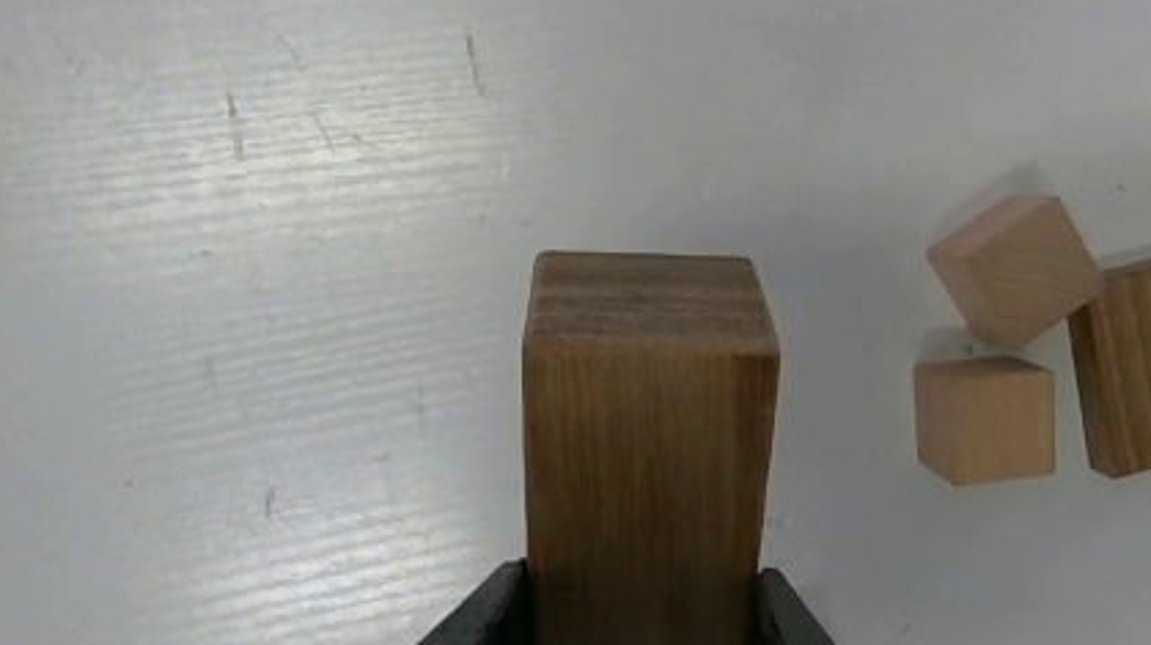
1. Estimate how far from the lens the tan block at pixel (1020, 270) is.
28.4 centimeters
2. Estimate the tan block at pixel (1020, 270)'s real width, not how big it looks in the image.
3.6 centimeters
